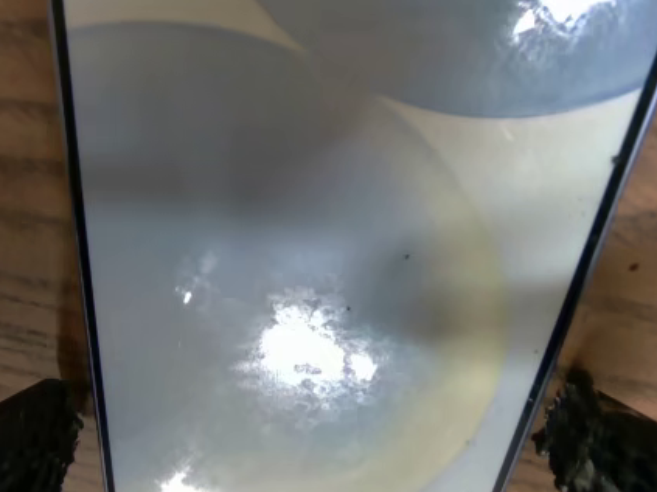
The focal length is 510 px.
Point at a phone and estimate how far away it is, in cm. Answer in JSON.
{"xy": [356, 115], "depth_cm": 6.6}
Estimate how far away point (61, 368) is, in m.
0.10
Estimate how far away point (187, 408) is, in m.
0.09
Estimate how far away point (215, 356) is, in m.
0.08
